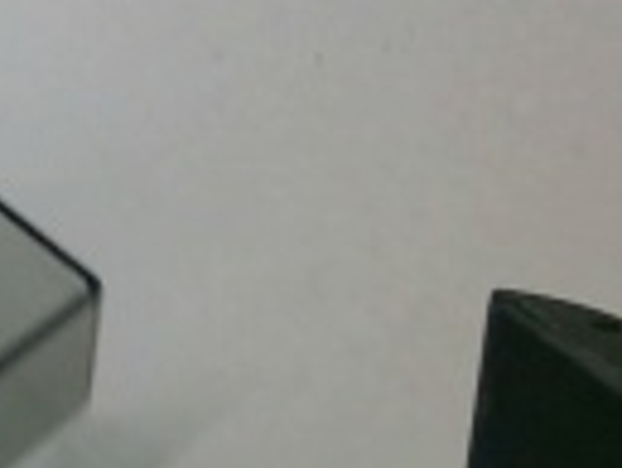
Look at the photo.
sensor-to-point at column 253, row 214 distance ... 23.0 cm
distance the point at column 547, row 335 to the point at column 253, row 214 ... 13.9 cm
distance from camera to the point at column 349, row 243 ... 22.9 cm
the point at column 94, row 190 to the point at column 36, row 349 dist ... 8.5 cm
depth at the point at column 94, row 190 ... 22.6 cm
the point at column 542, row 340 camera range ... 9.5 cm
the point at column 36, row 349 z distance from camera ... 14.6 cm
